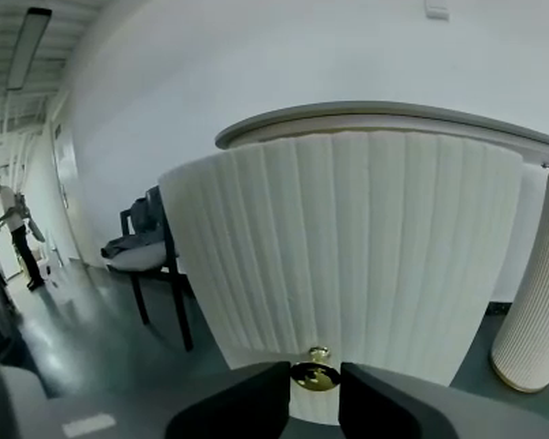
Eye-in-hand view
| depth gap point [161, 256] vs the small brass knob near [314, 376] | 71 cm. |
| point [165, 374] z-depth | 68 cm. |
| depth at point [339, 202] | 9 cm. |
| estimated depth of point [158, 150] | 125 cm. |
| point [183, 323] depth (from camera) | 78 cm. |
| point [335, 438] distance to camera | 37 cm. |
